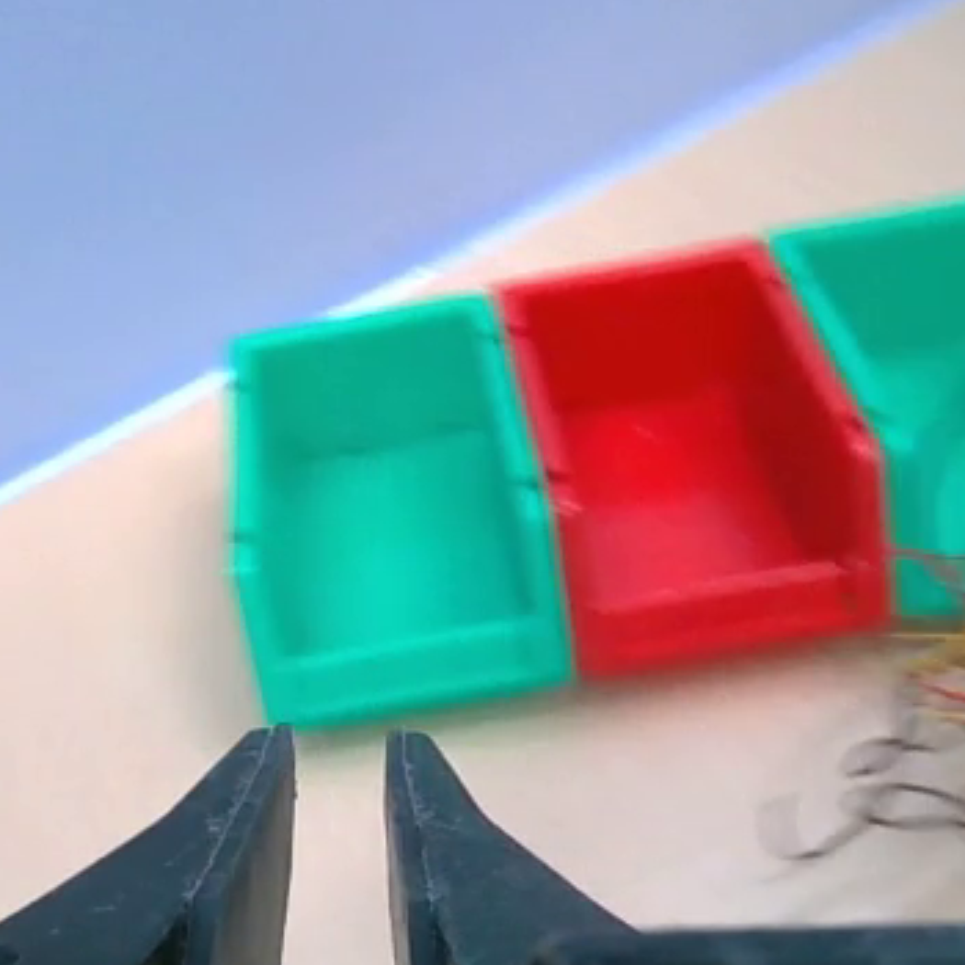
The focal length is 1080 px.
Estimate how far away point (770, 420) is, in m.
0.47
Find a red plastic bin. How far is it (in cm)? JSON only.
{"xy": [707, 448], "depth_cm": 50.3}
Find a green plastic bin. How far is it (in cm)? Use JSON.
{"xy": [392, 547], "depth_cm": 49.8}
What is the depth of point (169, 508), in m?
0.54
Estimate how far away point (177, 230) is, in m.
0.54
